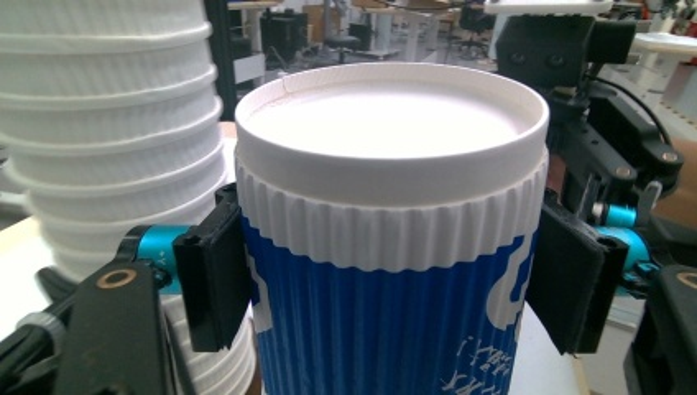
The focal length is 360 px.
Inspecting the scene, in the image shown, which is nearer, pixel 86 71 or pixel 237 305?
pixel 237 305

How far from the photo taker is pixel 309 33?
12.401ft

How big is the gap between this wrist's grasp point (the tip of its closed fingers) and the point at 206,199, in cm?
7.9

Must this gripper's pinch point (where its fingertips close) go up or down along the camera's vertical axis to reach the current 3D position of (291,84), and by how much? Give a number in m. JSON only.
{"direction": "up", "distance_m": 0.037}

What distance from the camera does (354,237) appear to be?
0.060 metres

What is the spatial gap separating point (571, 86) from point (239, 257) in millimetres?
177

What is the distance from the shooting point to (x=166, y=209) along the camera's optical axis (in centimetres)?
13.6

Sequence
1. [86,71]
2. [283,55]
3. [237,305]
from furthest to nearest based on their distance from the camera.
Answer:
[283,55]
[86,71]
[237,305]

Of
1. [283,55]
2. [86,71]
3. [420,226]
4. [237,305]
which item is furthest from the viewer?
[283,55]

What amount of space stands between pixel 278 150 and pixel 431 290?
0.036 metres

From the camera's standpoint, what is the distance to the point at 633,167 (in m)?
0.154

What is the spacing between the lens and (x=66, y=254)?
135 millimetres

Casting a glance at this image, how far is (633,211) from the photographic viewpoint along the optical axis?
13.7 cm

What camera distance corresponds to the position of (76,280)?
0.470 ft

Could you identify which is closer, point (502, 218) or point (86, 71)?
point (502, 218)

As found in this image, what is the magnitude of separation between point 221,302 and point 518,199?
0.064 metres

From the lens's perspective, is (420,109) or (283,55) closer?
(420,109)

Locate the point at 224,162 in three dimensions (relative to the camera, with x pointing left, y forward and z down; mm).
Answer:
(59, 168, -16)

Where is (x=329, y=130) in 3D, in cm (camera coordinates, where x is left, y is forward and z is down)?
(0.4, 7.5, -1.4)

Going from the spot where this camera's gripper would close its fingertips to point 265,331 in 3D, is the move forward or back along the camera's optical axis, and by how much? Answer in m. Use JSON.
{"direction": "back", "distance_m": 0.032}

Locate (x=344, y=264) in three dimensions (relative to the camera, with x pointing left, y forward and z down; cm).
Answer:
(0.1, 6.2, 1.2)

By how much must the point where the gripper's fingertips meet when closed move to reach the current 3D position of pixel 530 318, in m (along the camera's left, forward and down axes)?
(-0.148, 0.195, 0.098)

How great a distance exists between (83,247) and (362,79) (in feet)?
0.396

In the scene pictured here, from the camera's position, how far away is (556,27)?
16.1 centimetres

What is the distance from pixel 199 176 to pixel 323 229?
0.102 meters

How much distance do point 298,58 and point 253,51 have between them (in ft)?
3.621

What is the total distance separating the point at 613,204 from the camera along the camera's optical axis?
143 millimetres
